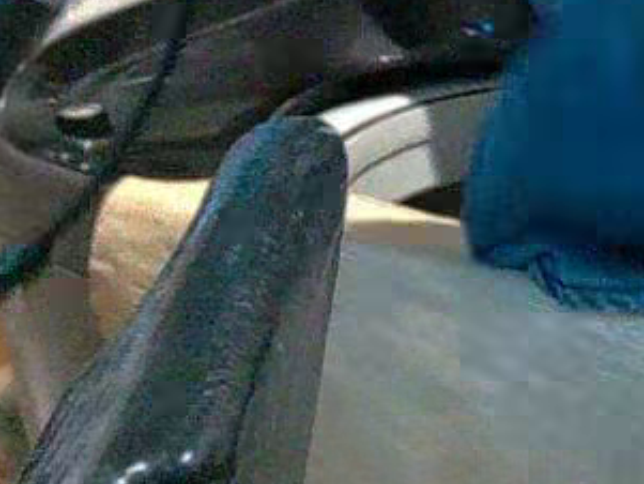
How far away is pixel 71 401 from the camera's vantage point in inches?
2.68

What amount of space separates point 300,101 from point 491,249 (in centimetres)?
38.8

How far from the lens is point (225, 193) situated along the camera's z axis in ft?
0.281

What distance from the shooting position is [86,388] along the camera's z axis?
68mm

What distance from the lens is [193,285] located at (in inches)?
2.83

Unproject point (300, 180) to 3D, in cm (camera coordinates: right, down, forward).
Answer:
(-0.2, -0.6, 8.7)

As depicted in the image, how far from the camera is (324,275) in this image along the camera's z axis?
0.295ft

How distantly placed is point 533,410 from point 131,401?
0.826ft

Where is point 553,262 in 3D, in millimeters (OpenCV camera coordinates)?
(73, 7, 270)

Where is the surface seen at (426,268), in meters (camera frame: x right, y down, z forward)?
(0.037, 0.009, 0.305)

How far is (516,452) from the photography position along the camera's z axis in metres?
0.308

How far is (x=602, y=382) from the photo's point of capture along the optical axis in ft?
0.907

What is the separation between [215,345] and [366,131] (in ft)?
2.041

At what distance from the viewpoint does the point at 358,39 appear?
27.09 inches

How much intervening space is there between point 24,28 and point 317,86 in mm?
448

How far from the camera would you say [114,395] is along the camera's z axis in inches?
2.60
